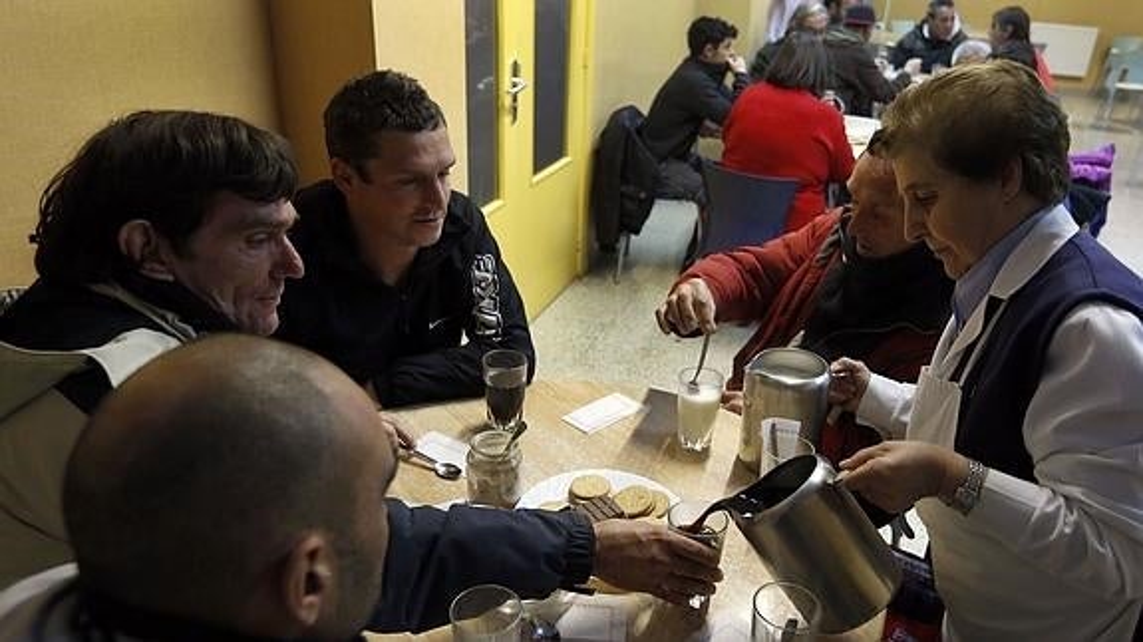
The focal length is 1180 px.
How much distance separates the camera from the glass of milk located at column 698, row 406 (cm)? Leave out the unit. 175.8
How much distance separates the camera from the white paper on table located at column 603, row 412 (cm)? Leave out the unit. 187.3
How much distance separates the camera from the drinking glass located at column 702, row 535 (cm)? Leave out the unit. 143.4
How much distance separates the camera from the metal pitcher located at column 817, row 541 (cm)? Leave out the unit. 134.3
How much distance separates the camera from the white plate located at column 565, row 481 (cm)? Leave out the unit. 166.9
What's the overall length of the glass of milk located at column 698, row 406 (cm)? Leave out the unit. 12.2
